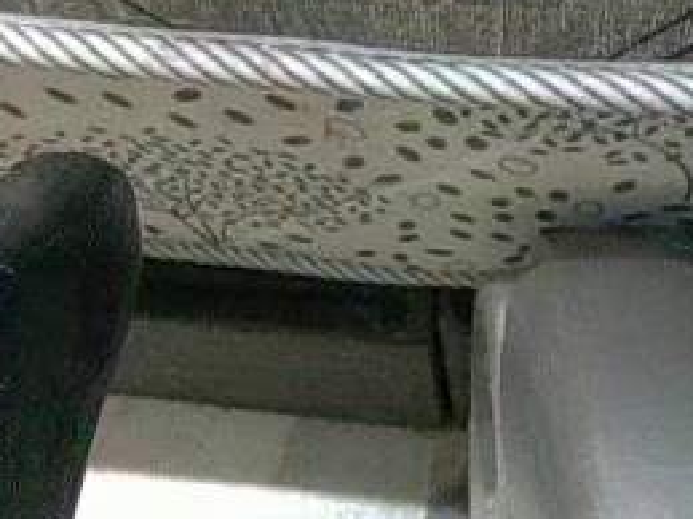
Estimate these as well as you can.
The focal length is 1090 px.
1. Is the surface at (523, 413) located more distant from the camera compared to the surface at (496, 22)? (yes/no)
yes
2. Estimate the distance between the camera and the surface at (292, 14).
0.207 meters
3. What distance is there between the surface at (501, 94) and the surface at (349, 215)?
0.102 meters
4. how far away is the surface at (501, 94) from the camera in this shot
0.206 meters
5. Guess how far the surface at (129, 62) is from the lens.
0.220 meters
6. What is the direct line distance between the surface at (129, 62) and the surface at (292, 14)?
0.036 meters
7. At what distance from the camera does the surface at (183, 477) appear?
0.572 meters
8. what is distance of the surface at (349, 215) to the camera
0.301 meters
